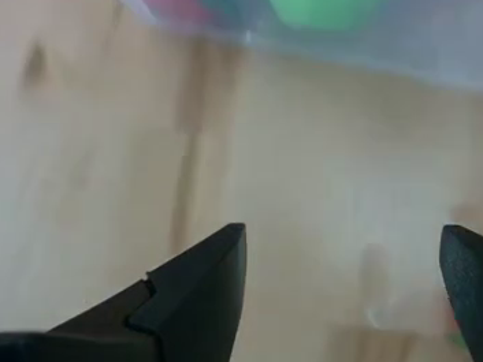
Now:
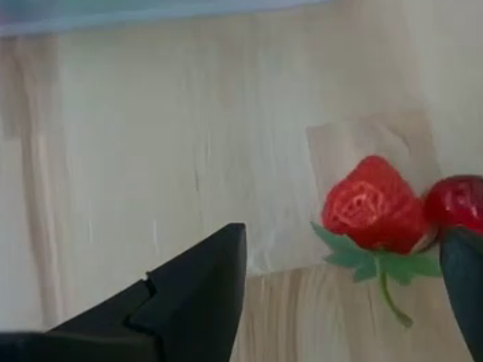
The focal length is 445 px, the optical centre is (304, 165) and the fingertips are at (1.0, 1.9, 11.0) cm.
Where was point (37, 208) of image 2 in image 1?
[185, 205]
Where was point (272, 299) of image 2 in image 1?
[381, 357]
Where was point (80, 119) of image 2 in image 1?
[246, 133]
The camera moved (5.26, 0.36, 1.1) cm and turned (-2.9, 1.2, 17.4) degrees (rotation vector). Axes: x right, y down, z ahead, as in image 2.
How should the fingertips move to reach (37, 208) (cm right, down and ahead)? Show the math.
Match in image 1: (185, 205)
Lens distortion: small
Without the rotation = (185, 205) rotated by (2.9, -1.2, -17.4) degrees = (190, 218)
Shift in x = 190 − 37 = 153 px
Pixels from centre = 190 − 304 = -114 px
Depth = (focal length × move right − pixels from centre × move ahead) / shift = (445 × 5.26 − (-114) × 1.1) / 153 = (2340.7 − (-125.4)) / 153 = 2466.1 / 153 = 16.1 cm
Right of the camera = (x − centre x) × depth / focal length = (37 − 304) × 16.1 / 445 = -9.7 cm
Down from the camera = (y − centre y) × depth / focal length = (208 − 165) × 16.1 / 445 = 1.6 cm
Offset = (right, down, depth) − fingertips = (-9.7, 1.6, 16.1) − (1.0, 1.9, 11.0) = (-10.7, -0.3, 5.1) cm
Between the fingers? no
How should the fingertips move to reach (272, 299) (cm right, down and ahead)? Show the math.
Match in image 1: (381, 357)
Lens distortion: small
Without the rotation = (381, 357) rotated by (2.9, -1.2, -17.4) degrees = (419, 301)
Shift in x = 419 − 272 = 147 px
Pixels from centre = 419 − 304 = 115 px
Depth = (focal length × move right − pixels from centre × move ahead) / shift = (445 × 5.26 − 115 × 1.1) / 147 = (2340.7 − 126.5) / 147 = 2214.2 / 147 = 15.1 cm
Right of the camera = (x − centre x) × depth / focal length = (272 − 304) × 15.1 / 445 = -1.1 cm
Down from the camera = (y − centre y) × depth / focal length = (299 − 165) × 15.1 / 445 = 4.5 cm
Offset = (right, down, depth) − fingertips = (-1.1, 4.5, 15.1) − (1.0, 1.9, 11.0) = (-2.1, 2.6, 4.1) cm
Between the fingers? no
